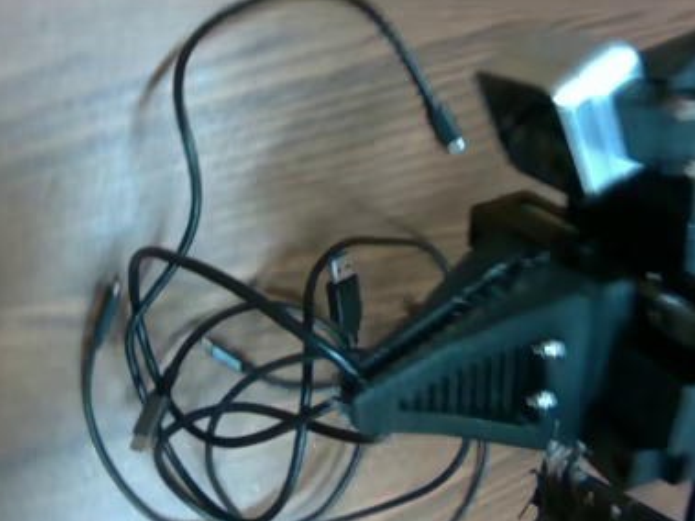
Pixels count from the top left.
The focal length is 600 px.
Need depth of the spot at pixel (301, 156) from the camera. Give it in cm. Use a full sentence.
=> From the look of it, the spot at pixel (301, 156) is 34.0 cm from the camera.
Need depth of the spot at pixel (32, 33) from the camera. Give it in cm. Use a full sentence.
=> From the look of it, the spot at pixel (32, 33) is 27.1 cm from the camera.
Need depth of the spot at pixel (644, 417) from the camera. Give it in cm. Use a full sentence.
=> From the look of it, the spot at pixel (644, 417) is 19.0 cm from the camera.
